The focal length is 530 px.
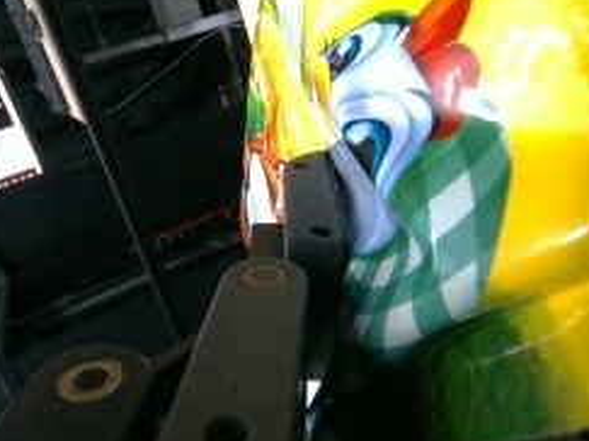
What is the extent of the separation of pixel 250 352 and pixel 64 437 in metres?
0.021

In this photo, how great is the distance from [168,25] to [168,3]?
0.063 meters

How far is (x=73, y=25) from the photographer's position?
1724 millimetres

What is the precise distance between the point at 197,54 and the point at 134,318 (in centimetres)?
94.6

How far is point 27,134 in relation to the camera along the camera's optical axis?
4.960 feet

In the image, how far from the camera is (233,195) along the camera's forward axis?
204.8cm

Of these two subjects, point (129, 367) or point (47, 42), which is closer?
point (129, 367)

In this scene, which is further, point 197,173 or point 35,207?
point 197,173

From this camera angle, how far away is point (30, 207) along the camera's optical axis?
5.193 feet

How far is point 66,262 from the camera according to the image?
5.966 feet

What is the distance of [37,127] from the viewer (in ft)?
5.340

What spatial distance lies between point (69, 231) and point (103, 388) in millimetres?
1800

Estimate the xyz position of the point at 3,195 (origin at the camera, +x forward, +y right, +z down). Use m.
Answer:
(1.511, -0.830, -0.074)

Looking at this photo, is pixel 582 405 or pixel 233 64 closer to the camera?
pixel 582 405

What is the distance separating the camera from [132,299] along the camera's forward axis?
1723 mm

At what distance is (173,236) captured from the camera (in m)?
2.015

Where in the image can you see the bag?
[568,199]

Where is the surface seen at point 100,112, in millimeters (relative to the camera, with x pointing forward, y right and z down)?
(1079, -398, -222)
